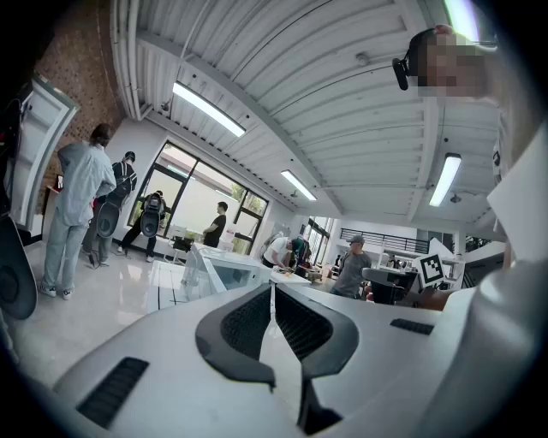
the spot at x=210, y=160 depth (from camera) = 2.97m
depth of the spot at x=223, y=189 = 3.61m
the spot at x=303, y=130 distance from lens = 1.73m
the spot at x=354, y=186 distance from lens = 2.33m
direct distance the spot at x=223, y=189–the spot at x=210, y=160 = 0.93m
